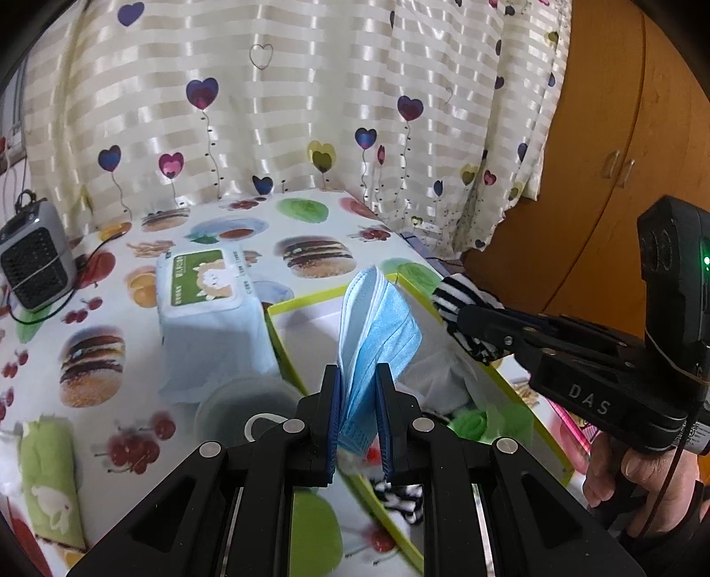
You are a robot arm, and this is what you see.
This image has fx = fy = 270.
### Let me know how far beyond the spot at (238, 260) the spot at (162, 145) sits along the viewing direction. A rough figure will do.
0.10 m

### Compute the depth of the spot at (161, 211) in camera coordinates. A rough figure will do.
0.39 m

### Depth-wise, which is further back, the spot at (468, 310) or the spot at (302, 471)?
the spot at (468, 310)

### From where this photo was taken, how far away is the spot at (257, 174)? A rough figure will do.
0.47 m

### What's the camera's distance to the spot at (514, 302)? A rough figure will do.
0.89 m

### The spot at (257, 174) is how far from the spot at (162, 145)? A rough figure will do.
0.20 m

### Estimate the distance that separates the spot at (514, 302) and the spot at (161, 211). A rough figure will do.
1.09 m

